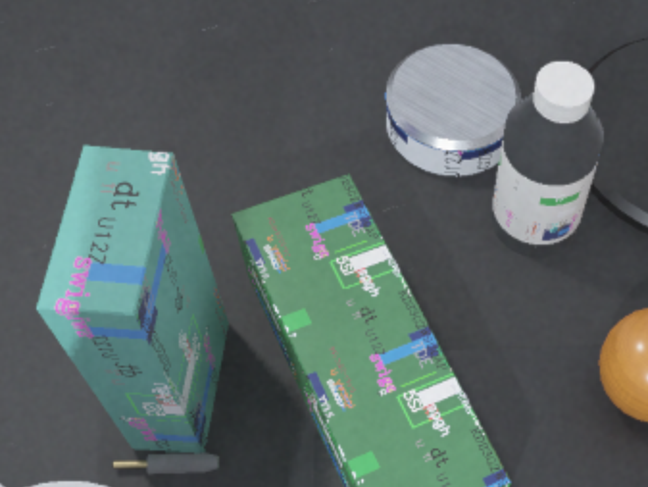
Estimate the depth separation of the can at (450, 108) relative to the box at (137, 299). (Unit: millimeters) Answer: 201
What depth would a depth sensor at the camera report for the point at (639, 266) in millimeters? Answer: 584
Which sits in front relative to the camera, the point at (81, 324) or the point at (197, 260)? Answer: point at (81, 324)
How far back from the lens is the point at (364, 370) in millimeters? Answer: 484
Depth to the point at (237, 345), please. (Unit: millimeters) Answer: 573
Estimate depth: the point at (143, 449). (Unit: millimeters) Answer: 542
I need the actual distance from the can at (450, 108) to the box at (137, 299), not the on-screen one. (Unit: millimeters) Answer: 272
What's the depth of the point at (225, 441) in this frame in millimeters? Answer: 542
